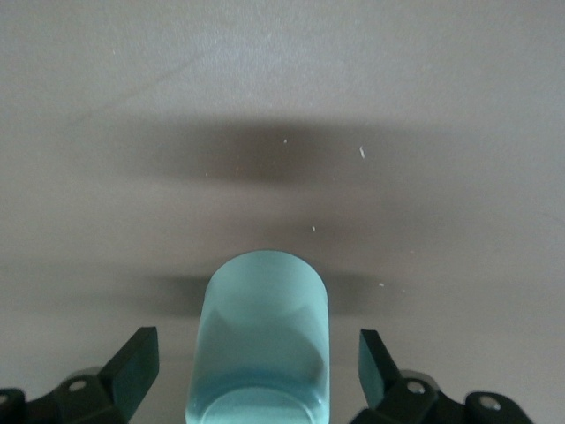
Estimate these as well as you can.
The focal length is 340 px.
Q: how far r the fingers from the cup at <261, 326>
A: 2.5 centimeters
